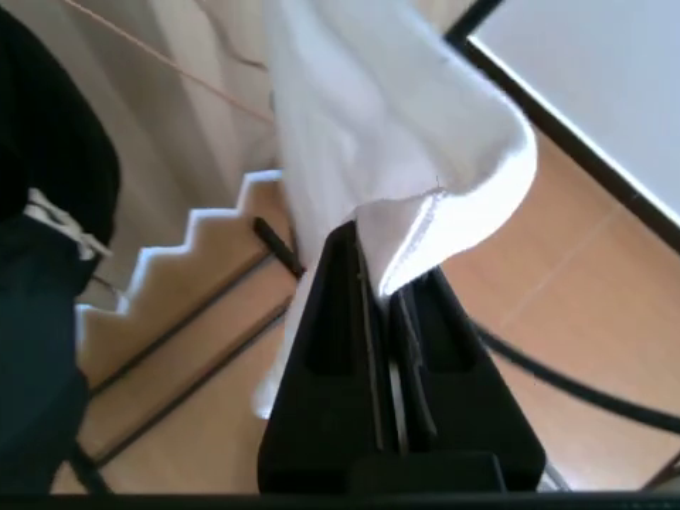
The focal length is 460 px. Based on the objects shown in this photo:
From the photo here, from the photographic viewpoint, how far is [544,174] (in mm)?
1602

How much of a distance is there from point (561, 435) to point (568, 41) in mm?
1158

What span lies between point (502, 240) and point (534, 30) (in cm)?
67.6

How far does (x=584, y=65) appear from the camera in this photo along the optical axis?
142.4 centimetres

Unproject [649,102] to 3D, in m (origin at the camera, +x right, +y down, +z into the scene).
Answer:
(0.887, -0.438, 1.333)

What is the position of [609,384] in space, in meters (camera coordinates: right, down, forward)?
(0.778, 0.375, 1.341)

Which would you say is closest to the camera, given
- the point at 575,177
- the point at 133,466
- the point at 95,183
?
the point at 95,183

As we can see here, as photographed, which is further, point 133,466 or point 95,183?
point 133,466

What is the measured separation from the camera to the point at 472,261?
1.462m

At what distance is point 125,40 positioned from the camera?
783 millimetres

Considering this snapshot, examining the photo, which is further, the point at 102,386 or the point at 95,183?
the point at 102,386

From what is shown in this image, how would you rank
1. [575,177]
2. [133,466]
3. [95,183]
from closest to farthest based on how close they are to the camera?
[95,183]
[133,466]
[575,177]

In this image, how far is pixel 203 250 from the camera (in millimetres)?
1443

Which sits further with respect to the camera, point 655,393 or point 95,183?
point 655,393

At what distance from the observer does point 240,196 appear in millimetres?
1473

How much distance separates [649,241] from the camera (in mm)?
1516

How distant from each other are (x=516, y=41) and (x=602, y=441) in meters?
1.268

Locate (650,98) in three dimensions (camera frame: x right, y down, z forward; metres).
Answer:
(0.883, -0.446, 1.321)

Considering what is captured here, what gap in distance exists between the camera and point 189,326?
4.450 ft

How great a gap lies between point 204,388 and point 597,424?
3.609 ft

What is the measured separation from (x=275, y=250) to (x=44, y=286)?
3.173 ft

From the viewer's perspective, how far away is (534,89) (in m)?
1.622

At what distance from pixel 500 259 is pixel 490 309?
170 mm
